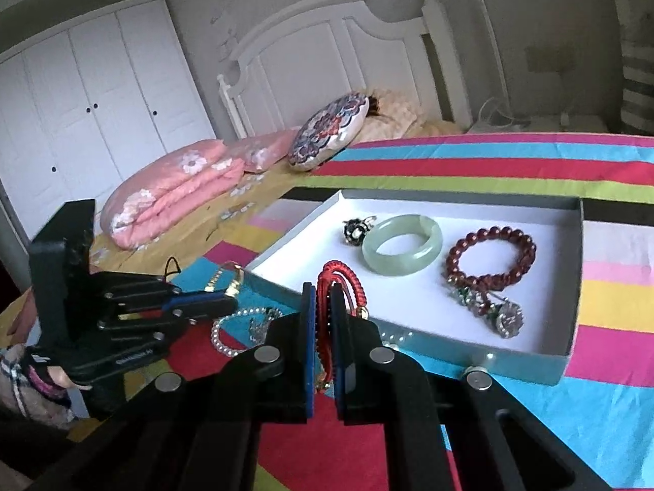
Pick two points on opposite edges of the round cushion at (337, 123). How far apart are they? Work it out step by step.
Real span ≈ 38.3 cm
Edge pixels: (289, 163), (369, 98)
Span in pixels = sqrt((369 - 289)^2 + (163 - 98)^2) = 103 px
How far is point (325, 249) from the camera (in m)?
0.35
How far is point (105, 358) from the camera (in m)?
0.15
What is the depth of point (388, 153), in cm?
57.3
